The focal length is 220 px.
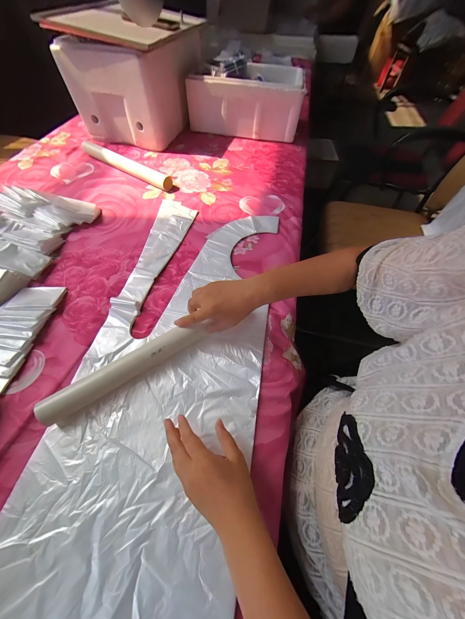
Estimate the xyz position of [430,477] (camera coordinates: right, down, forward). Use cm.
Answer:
(15.5, 13.2, 17.6)

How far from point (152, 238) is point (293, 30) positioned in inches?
99.09

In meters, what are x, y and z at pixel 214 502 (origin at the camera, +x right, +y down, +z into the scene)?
(-0.019, 0.209, 0.243)

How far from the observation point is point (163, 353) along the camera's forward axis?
366mm

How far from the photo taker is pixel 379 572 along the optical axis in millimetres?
172

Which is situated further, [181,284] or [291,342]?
[181,284]

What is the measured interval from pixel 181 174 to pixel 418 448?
806 mm

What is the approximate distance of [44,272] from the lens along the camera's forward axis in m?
0.485

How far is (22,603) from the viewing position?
0.245 meters

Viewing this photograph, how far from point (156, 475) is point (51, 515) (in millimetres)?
131

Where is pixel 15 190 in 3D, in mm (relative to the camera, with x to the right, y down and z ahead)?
(-537, -294, 554)

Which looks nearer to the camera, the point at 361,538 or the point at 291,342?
the point at 361,538

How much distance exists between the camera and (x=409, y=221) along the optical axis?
2.829 ft

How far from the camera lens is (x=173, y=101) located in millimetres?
718

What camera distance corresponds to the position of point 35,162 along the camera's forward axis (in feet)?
2.253

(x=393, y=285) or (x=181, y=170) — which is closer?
(x=393, y=285)

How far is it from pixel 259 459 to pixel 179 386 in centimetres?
16.3

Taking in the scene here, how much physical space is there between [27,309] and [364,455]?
0.565m

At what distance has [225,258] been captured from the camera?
520 millimetres

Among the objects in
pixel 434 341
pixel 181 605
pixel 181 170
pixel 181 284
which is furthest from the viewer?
pixel 181 170

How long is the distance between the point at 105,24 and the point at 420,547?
1.189 m

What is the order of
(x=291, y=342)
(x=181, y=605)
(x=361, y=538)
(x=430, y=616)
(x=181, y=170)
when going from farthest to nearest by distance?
(x=181, y=170) → (x=291, y=342) → (x=181, y=605) → (x=361, y=538) → (x=430, y=616)

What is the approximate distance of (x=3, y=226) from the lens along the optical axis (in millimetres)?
535
